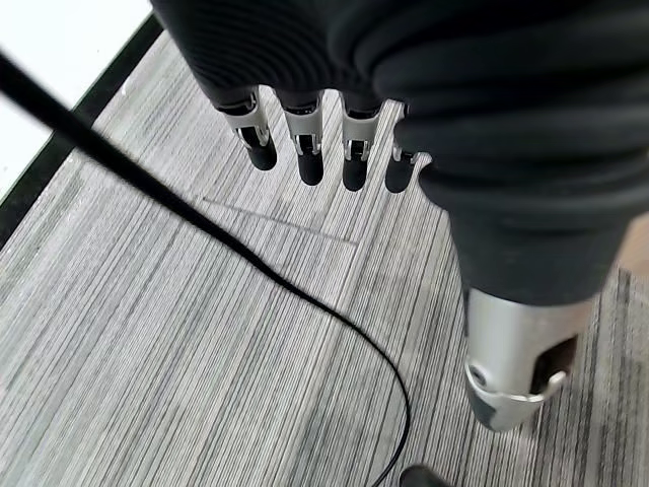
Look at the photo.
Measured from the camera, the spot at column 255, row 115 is 13.7 centimeters away.
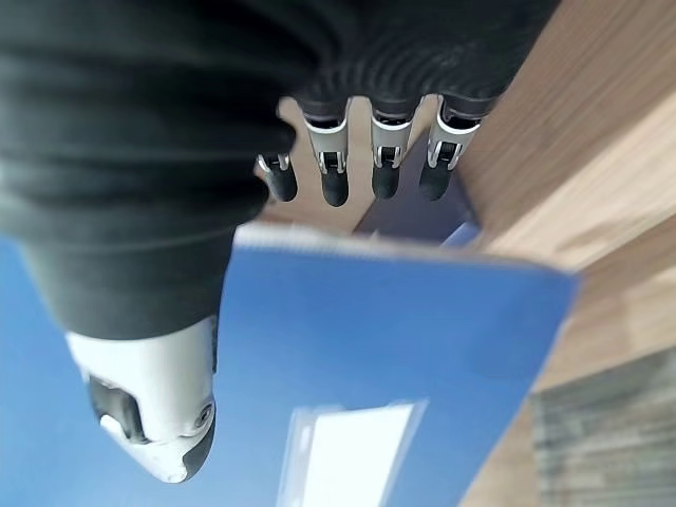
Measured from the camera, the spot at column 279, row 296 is 14.5 centimeters away.
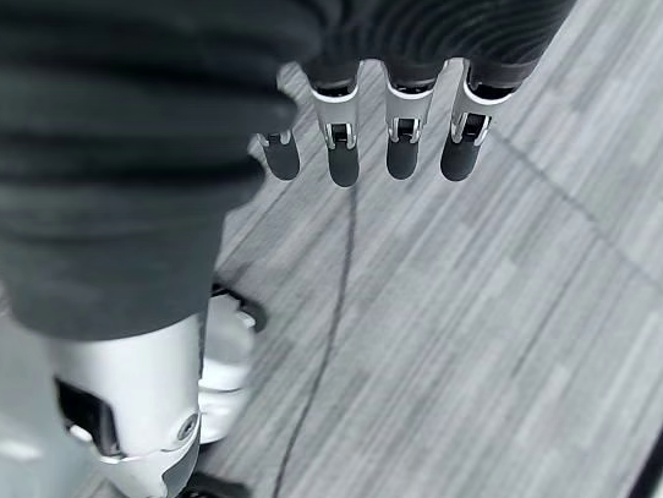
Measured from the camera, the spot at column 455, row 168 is 16.6 centimeters away.
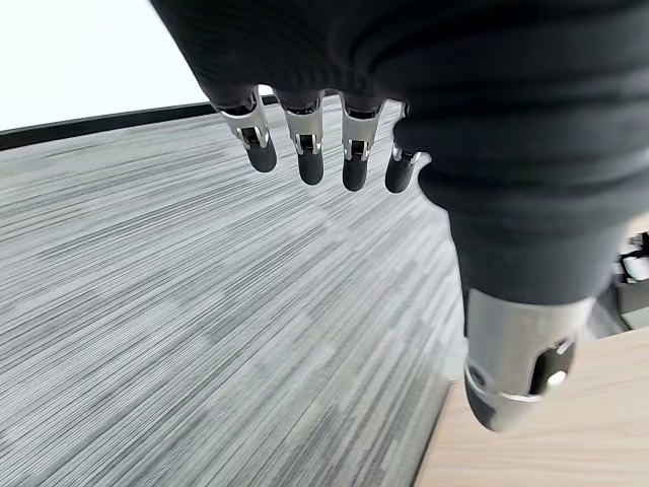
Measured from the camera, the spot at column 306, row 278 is 89.1 centimeters away.
